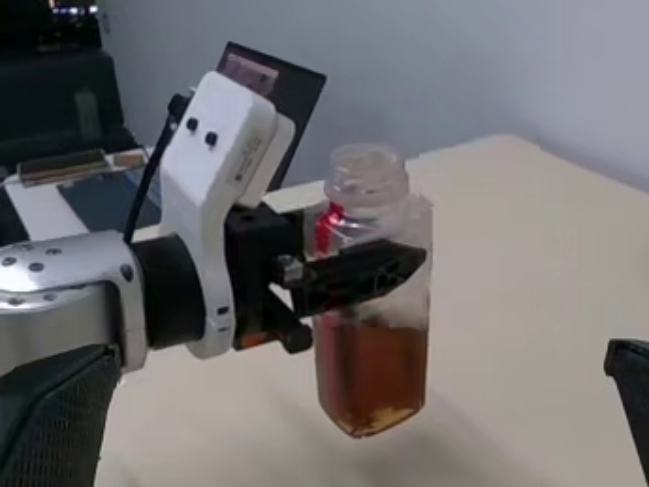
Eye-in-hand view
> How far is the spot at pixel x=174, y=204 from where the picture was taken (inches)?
Around 12.3 in
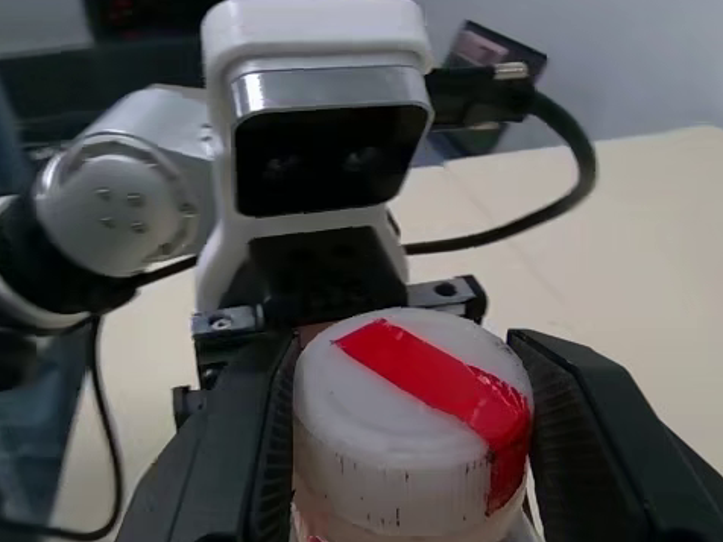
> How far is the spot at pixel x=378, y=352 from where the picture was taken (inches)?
Around 3.5 in
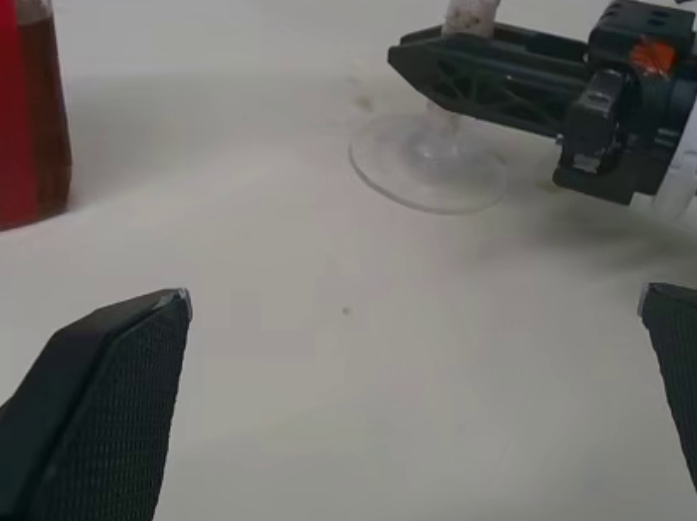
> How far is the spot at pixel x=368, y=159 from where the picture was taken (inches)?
Around 11.0 in
